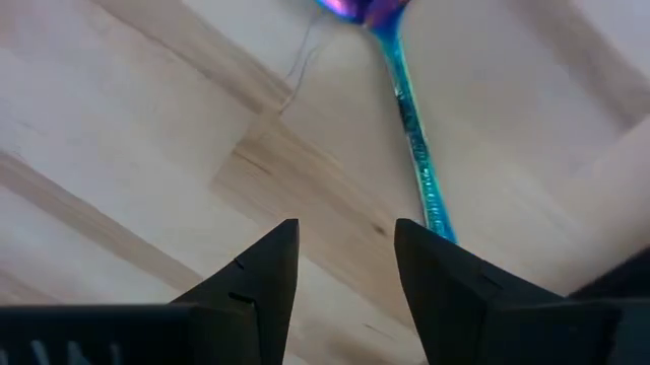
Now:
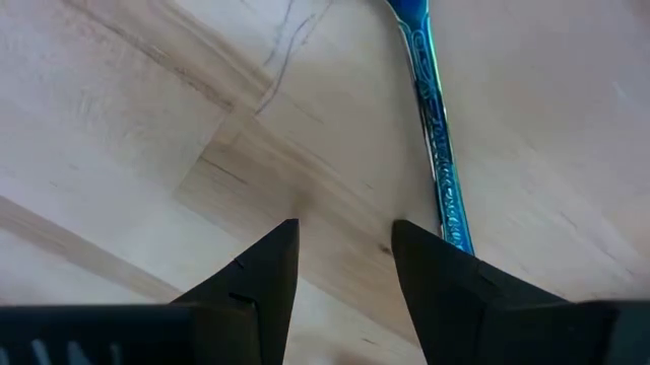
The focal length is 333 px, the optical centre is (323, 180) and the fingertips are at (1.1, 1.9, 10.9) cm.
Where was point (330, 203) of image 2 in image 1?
[334, 190]
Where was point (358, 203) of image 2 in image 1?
[357, 189]
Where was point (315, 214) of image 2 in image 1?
[322, 200]
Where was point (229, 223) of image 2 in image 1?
[254, 210]
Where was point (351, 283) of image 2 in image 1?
[353, 264]
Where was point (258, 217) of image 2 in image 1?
[277, 205]
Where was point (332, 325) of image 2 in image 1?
[336, 311]
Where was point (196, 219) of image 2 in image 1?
[226, 207]
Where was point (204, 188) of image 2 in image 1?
[235, 178]
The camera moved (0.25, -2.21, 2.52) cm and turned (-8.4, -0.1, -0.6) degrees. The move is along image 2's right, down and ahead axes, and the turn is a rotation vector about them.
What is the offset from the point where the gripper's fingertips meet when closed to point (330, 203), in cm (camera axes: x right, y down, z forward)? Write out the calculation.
In image 1: (334, 190)
Lens distortion: small
Without the rotation = (334, 190) rotated by (8.4, 0.1, 0.6) degrees = (335, 141)
Shift in y = 141 - 203 = -62 px
Pixels from centre = 141 - 180 = -39 px
Depth = (focal length * move down - pixels from centre * move ahead) / shift = (333 * (-2.21) - (-39) * 2.52) / (-62) = (-735.93 - (-98.28)) / (-62) = -637.65 / (-62) = 10.3 cm
Right of the camera = (x - centre x) * depth / focal length = (330 - 323) * 10.3 / 333 = 0.2 cm
Down from the camera = (y - centre y) * depth / focal length = (203 - 180) * 10.3 / 333 = 0.7 cm
From the fingertips = (right, down, depth) - fingertips = (0.2, 0.7, 10.3) - (1.1, 1.9, 10.9) = (-0.9, -1.2, -0.6) cm
Would the fingertips close on that exact spot? maybe
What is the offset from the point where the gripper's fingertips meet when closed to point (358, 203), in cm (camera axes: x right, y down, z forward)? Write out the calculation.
In image 1: (357, 189)
Lens distortion: small
Without the rotation = (357, 189) rotated by (8.4, 0.1, 0.6) degrees = (358, 140)
Shift in y = 140 - 203 = -63 px
Pixels from centre = 140 - 180 = -40 px
Depth = (focal length * move down - pixels from centre * move ahead) / shift = (333 * (-2.21) - (-40) * 2.52) / (-63) = (-735.93 - (-100.8)) / (-63) = -635.13 / (-63) = 10.1 cm
Right of the camera = (x - centre x) * depth / focal length = (358 - 323) * 10.1 / 333 = 1.1 cm
Down from the camera = (y - centre y) * depth / focal length = (203 - 180) * 10.1 / 333 = 0.7 cm
From the fingertips = (right, down, depth) - fingertips = (1.1, 0.7, 10.1) - (1.1, 1.9, 10.9) = (0.0, -1.2, -0.8) cm
Would the fingertips close on that exact spot? maybe
